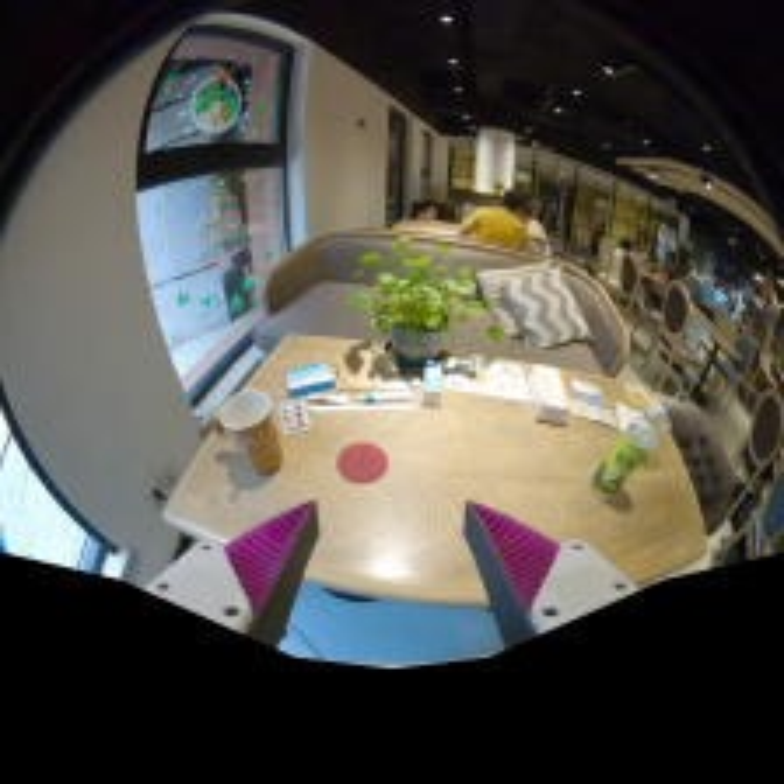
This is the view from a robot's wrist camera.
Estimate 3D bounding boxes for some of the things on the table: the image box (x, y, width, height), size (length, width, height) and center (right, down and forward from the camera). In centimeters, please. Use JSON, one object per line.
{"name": "brown paper cup", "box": [210, 392, 74, 84], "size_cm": [10.7, 9.2, 12.8], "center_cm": [-23.7, 7.6, 47.6]}

